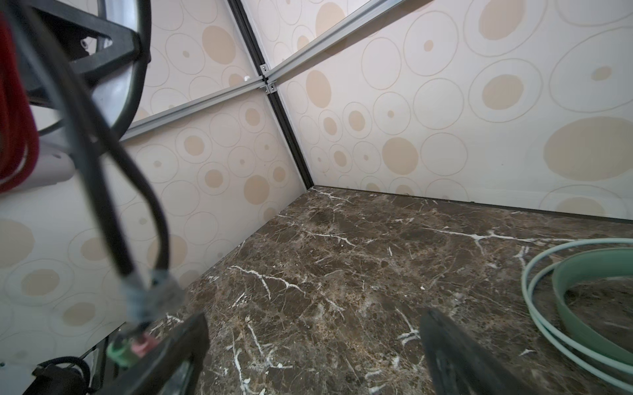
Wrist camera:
Question: Distance of the point at column 545, row 230 from the lens? In cm, please. Leave out the unit.
Answer: 38.0

Question: checking depth order, the point at column 272, row 242 or the point at column 402, row 280 nearer the camera?
Answer: point at column 402, row 280

Question: Check if the point at column 473, row 260 is closer to camera than the point at column 221, row 283. (yes/no)
Answer: Yes.

Question: The point at column 418, row 143 is it farther from camera than the point at column 456, row 355? (yes/no)
Answer: Yes.

Question: How far do you reckon the point at column 473, row 260 is from the point at column 545, row 230? In cm, please. Leave out the unit.
Answer: 13.0

